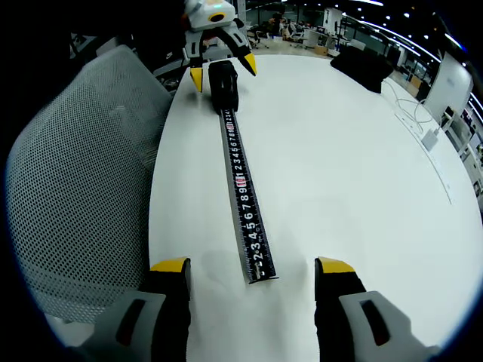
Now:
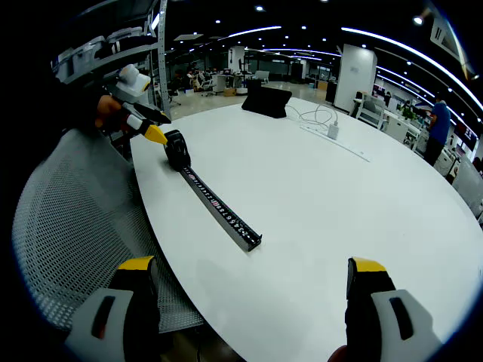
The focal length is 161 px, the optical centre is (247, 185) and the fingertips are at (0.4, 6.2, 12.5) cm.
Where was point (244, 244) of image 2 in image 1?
[248, 270]
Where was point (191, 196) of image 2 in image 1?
[218, 152]
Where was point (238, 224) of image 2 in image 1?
[256, 234]
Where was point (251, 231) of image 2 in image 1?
[269, 257]
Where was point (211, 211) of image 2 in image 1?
[230, 191]
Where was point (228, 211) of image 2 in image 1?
[252, 204]
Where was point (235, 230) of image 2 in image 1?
[245, 242]
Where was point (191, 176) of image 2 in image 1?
[229, 125]
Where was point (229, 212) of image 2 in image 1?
[254, 207]
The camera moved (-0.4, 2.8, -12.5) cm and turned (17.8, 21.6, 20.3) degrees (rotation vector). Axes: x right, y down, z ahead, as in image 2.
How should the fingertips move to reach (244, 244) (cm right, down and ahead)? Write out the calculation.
In image 1: (248, 270)
Lens distortion: small
With the camera's turn undone = (248, 270) rotated by (-17.8, -21.6, -20.3) degrees = (228, 359)
Parallax in y = 359 - 244 = 115 px
Pixels from centre = 359 - 185 = 174 px
Depth = (focal length · move down - pixels from centre · move ahead) / parallax = (161 · 2.8 - 174 · (-12.5)) / 115 = (450.8 - (-2175)) / 115 = 2625.8 / 115 = 22.8 cm
Right of the camera ≈ -0.4 cm
Down from the camera ≈ 8.8 cm
From the fingertips = (right, down, depth) - fingertips = (-0.4, 8.8, 22.8) - (0.4, 6.2, 12.5) = (-0.8, 2.6, 10.3) cm
Between the fingers? no
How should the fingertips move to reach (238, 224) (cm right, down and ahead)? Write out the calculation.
In image 1: (256, 234)
Lens distortion: small
With the camera's turn undone = (256, 234) rotated by (-17.8, -21.6, -20.3) degrees = (221, 303)
Parallax in y = 303 - 224 = 79 px
Pixels from centre = 303 - 185 = 118 px
Depth = (focal length · move down - pixels from centre · move ahead) / parallax = (161 · 2.8 - 118 · (-12.5)) / 79 = (450.8 - (-1475)) / 79 = 1925.8 / 79 = 24.4 cm
Right of the camera ≈ -1.5 cm
Down from the camera ≈ 6.0 cm
From the fingertips = (right, down, depth) - fingertips = (-1.5, 6.0, 24.4) - (0.4, 6.2, 12.5) = (-1.9, -0.2, 11.9) cm
Between the fingers? no
